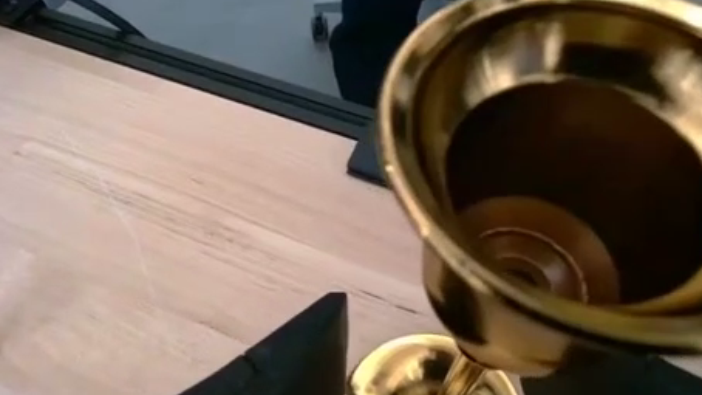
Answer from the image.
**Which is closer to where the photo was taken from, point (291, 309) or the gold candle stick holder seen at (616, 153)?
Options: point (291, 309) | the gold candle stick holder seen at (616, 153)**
the gold candle stick holder seen at (616, 153)

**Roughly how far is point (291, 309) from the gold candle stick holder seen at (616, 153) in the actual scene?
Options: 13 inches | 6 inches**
6 inches

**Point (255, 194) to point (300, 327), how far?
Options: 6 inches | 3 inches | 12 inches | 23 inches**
6 inches

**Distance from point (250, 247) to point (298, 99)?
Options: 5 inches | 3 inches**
3 inches

